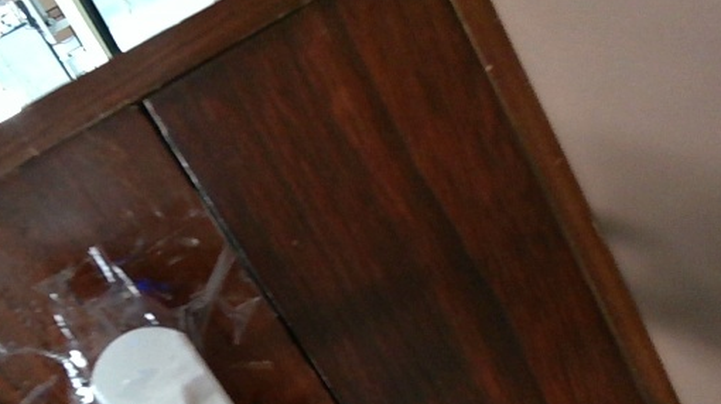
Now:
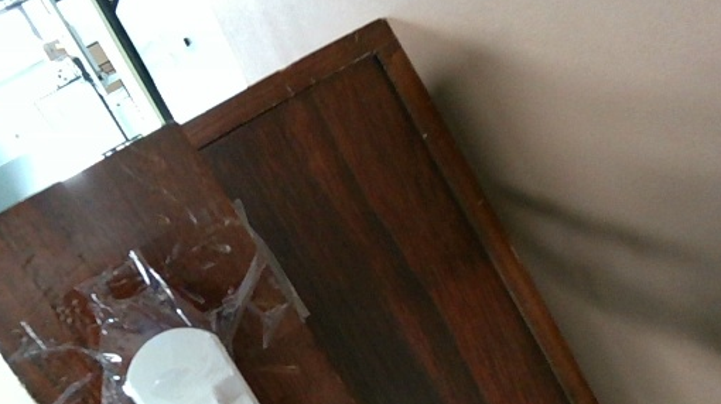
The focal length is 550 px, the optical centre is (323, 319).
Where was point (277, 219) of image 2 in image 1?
[288, 187]
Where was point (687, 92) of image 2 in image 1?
out of view
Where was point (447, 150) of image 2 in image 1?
[518, 89]
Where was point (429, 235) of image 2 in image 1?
[491, 208]
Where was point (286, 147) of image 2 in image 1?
[299, 81]
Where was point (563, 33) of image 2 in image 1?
out of view
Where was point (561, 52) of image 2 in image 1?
out of view
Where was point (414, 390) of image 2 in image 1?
out of view
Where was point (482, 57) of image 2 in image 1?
out of view
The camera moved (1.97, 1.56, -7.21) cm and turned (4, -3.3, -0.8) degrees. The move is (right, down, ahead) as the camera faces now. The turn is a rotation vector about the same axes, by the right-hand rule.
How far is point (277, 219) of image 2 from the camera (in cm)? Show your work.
Match in image 1: (288, 187)
Lens distortion: small
Corrected for the turn = (288, 187) rotated by (-4, 3.3, 0.8) degrees = (322, 227)
Parallax in x = 322 − 277 = 45 px
Pixels from centre = 322 − 323 = -1 px
Depth = (focal length × move right − pixels from centre × move ahead) ÷ parallax = (550 × 1.97 − (-1) × (-7.21)) ÷ 45 = (1083.5 − 7.21) ÷ 45 = 1076.29 ÷ 45 = 23.9 cm
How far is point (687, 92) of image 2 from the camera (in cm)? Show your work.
Match in image 1: out of view, so can't triangulate
Depth by eye ≈ 14.6 cm
